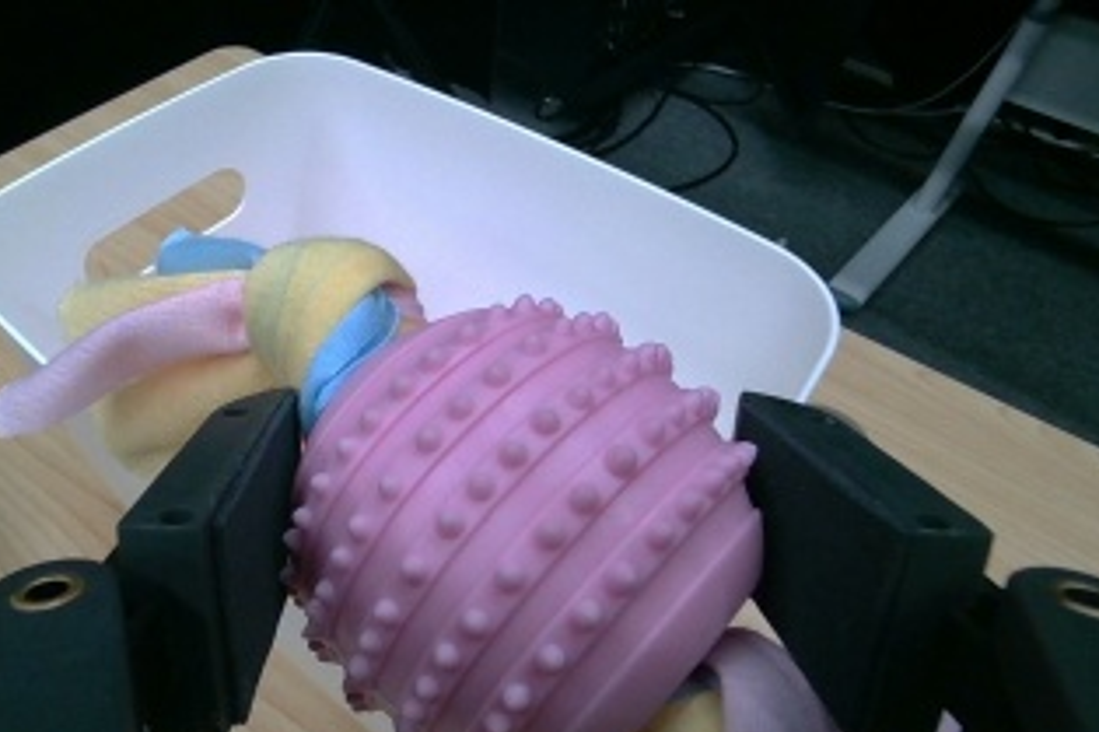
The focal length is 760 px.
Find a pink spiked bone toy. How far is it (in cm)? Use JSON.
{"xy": [523, 534], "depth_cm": 7.5}
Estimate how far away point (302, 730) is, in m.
0.297
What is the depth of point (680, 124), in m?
1.697
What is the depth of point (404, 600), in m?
0.077
